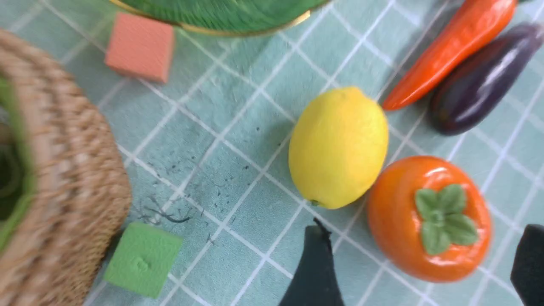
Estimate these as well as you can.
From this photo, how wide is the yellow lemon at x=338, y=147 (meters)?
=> My estimate is 0.064 m.
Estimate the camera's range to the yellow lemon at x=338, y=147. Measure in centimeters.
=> Estimated at 23.7 cm.
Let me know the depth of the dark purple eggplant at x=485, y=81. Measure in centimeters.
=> Around 30.1 cm.
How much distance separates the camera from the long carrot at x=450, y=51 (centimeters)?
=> Maybe 31.5 cm.
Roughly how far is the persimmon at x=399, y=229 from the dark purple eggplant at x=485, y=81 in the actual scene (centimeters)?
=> Close to 14.5 cm.
